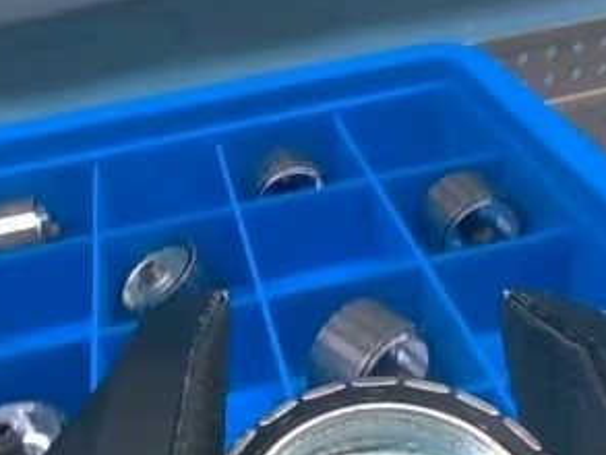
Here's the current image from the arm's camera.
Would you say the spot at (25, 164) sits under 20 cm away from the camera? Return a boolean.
false

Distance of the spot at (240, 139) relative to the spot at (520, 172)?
approx. 115 mm

